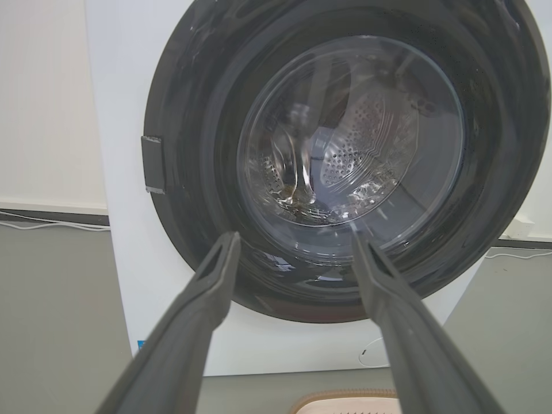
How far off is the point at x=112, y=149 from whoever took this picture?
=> 31.3 centimetres
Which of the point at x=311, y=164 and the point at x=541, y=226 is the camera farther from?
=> the point at x=541, y=226
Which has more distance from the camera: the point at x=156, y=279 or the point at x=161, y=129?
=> the point at x=156, y=279
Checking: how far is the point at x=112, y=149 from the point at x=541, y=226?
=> 145.8 centimetres
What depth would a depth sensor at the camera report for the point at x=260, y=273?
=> 39.7 centimetres
